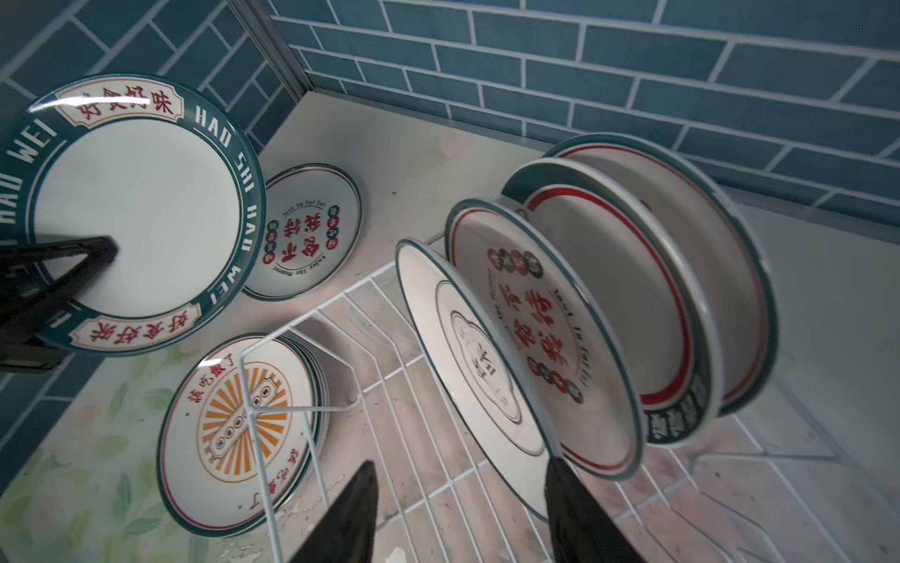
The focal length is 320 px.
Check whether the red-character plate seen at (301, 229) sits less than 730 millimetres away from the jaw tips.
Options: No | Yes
Yes
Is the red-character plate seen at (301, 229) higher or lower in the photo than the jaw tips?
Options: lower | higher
higher
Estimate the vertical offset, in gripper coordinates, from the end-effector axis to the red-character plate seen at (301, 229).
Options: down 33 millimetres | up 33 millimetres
down 33 millimetres
